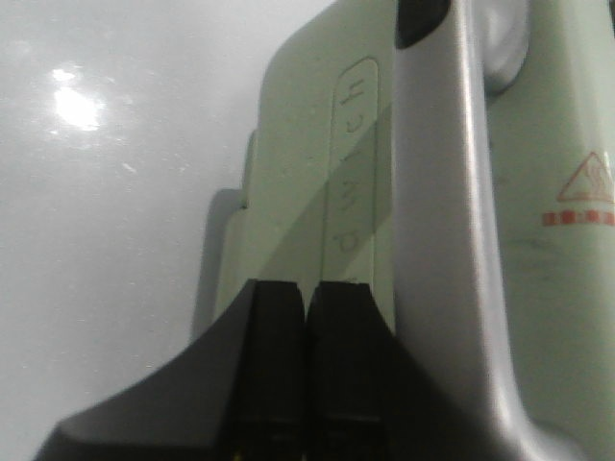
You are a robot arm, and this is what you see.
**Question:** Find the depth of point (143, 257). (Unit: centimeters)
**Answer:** Approx. 30.3 cm

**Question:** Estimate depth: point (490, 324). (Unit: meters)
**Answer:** Approx. 0.084 m

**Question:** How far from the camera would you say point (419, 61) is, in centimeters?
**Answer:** Approx. 10.8 cm

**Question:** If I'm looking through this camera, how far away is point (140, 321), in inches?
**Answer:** Approx. 11.5 in

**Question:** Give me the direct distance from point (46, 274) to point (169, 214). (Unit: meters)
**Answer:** Approx. 0.080 m

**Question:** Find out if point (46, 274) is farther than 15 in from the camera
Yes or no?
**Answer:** No

